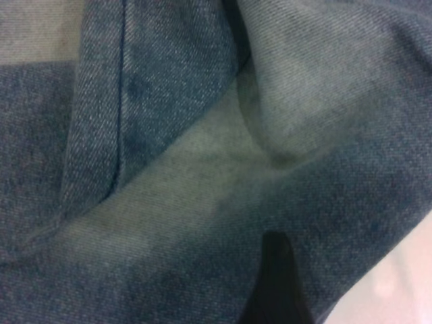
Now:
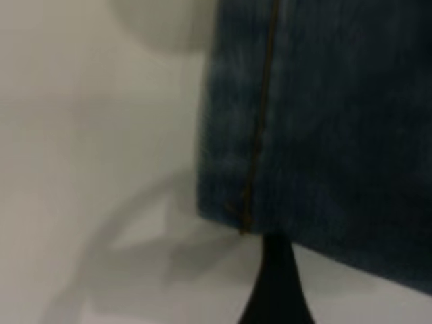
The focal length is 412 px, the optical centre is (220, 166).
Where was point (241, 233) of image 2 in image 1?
out of view
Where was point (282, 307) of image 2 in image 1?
on the gripper
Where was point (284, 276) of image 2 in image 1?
on the gripper
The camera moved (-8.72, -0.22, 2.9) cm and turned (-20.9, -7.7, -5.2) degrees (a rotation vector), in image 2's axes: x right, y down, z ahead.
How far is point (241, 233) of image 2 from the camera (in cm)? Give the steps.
In image 1: out of view, so can't triangulate
Depth: about 14.3 cm
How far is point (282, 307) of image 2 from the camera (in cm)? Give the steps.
In image 1: it moves with the camera, so can't triangulate
Depth: about 8.6 cm
